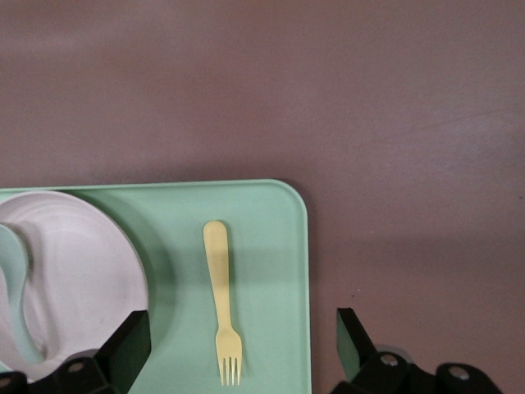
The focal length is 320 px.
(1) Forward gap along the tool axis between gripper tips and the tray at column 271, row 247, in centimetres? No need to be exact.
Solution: 13 centimetres
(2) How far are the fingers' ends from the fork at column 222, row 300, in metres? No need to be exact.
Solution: 0.15 metres
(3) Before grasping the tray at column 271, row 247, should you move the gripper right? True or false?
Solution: True
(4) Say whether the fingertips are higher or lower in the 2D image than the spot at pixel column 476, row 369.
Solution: Higher
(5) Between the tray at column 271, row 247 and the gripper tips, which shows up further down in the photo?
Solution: The gripper tips
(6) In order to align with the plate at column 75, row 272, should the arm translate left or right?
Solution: Left
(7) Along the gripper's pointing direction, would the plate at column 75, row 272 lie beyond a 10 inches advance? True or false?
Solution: False
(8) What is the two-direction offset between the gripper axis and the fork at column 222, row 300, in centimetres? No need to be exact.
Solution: 3 centimetres left, then 5 centimetres down
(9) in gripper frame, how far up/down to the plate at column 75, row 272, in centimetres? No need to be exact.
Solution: 3 centimetres down
